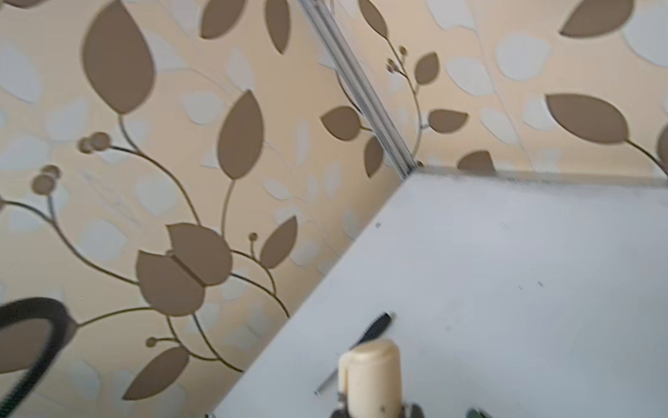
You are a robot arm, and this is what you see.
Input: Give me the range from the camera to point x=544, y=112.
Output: 21.3in
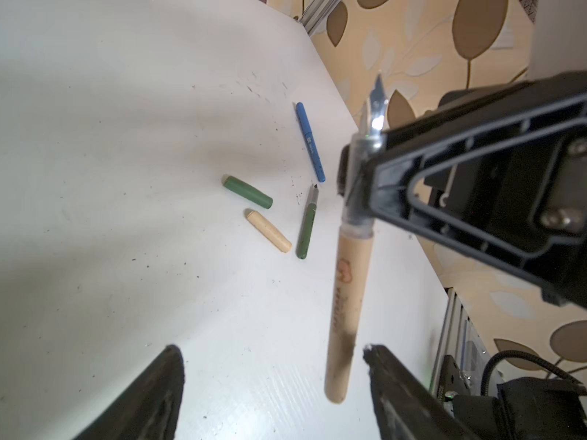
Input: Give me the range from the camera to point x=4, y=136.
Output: 5.7in
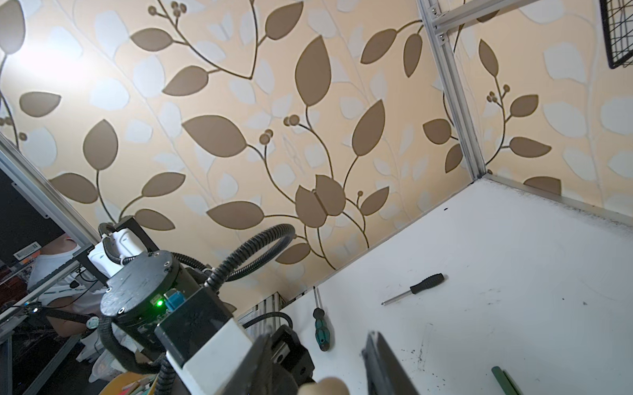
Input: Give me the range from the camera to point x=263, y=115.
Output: 26.9in
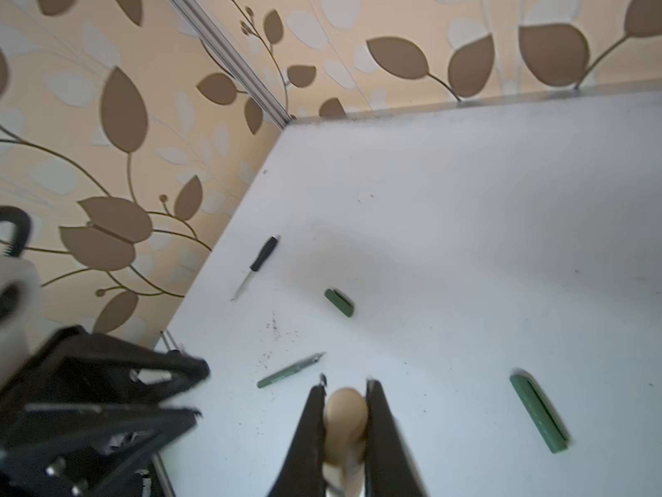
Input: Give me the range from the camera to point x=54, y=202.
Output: 21.8in
